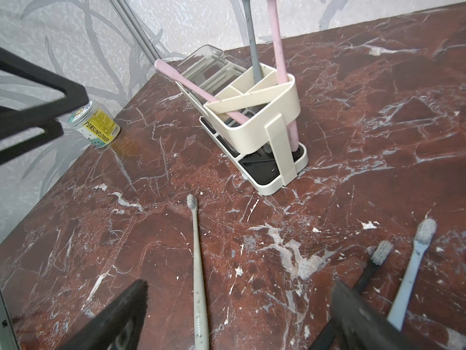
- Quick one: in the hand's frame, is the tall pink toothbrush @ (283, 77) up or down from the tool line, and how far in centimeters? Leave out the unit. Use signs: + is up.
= 8.3
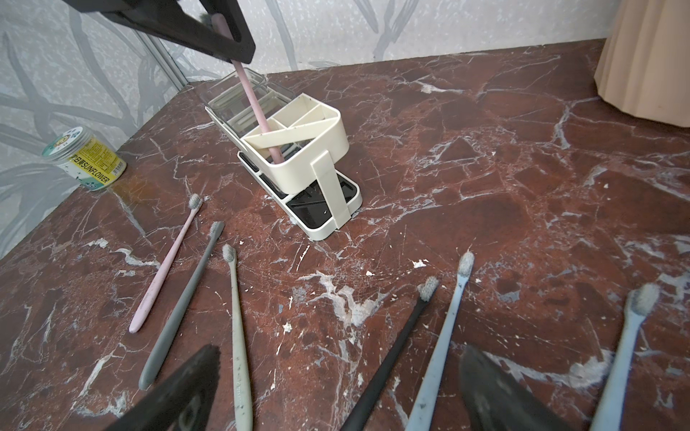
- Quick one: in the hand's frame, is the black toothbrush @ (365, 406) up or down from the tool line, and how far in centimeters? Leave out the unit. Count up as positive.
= -11.6
